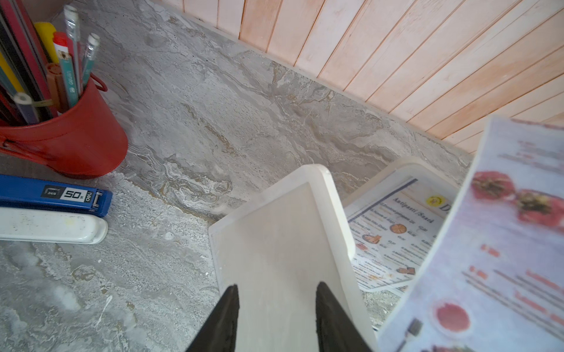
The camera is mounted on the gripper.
- So how far away from us is the red pencil cup at column 79, row 143 in this picture? Give it in cm. No need to be exact.
- 20 cm.
- If the gripper were to line up with the red pencil cup at column 79, row 143, would it shift left or right?
- Left.
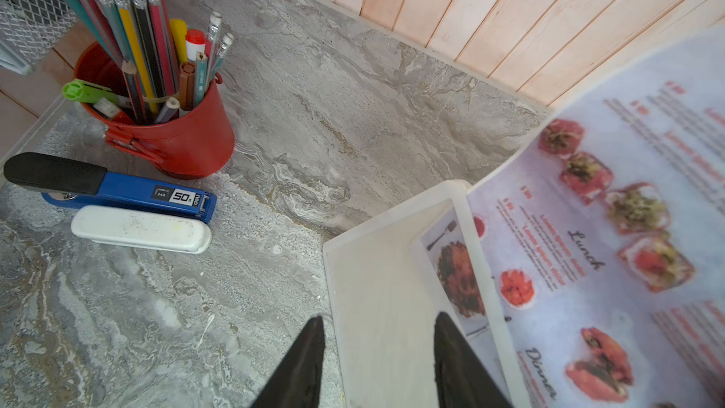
- So how far away from us is the blue stapler at column 76, row 184 in this picture? Give it in cm. No need to be exact.
- 24 cm.
- If the gripper were to line up with the red pencil cup at column 186, row 145, would it shift left or right?
- Left.
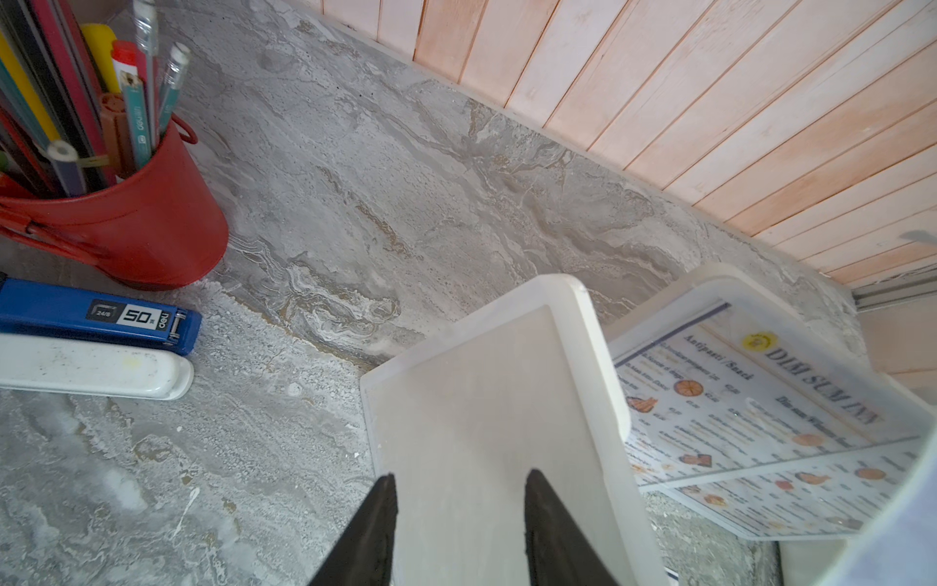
- So how far away from us is the red pencil cup at column 148, row 228 in this picture? Give it in cm. No need to be exact.
- 20 cm.
- If the gripper were to line up with the red pencil cup at column 148, row 228, would it shift left or right?
- Left.
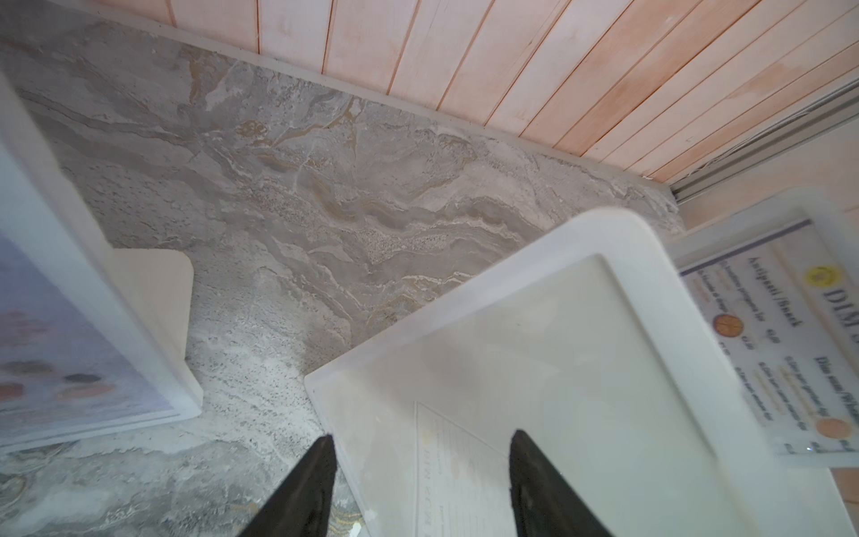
- So how far away from us is the Dim Sum Inn menu at column 774, row 293 in this picture? Give it in cm. No need to be exact.
- 18 cm.
- If the gripper were to line up with the Dim Sum Inn menu at column 774, row 293, would it shift left or right?
- Right.
